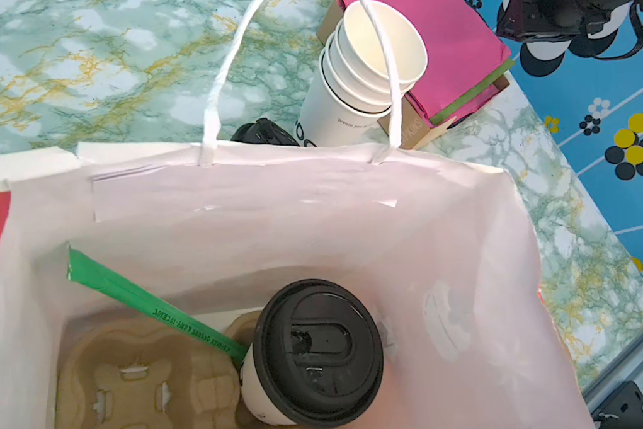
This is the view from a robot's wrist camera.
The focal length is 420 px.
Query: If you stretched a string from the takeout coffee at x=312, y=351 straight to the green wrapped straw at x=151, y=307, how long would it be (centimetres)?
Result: 9.8 cm
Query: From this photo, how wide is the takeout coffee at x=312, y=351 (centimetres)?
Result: 8.7 cm
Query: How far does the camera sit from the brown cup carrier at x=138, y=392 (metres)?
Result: 0.335 m
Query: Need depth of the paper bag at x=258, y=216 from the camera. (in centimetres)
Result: 21.0 cm
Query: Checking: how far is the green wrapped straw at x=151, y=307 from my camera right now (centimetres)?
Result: 23.6 cm
